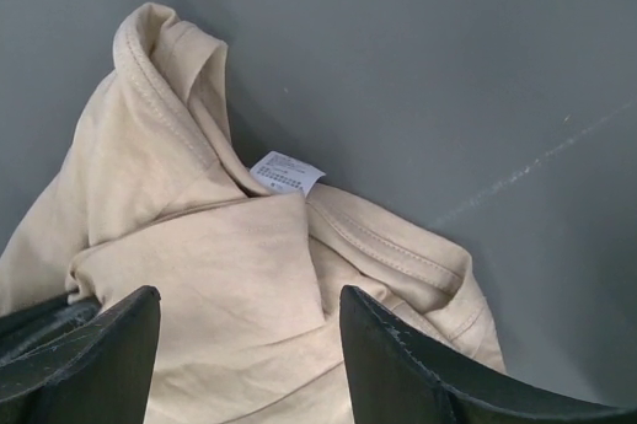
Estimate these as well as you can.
Along the camera's viewing axis, the white label at (278,171) is 232 mm out.
The span of the white label at (278,171) from edge to edge is 30 mm.
The tan cloth at (153,202) has a depth from the camera of 248 mm.
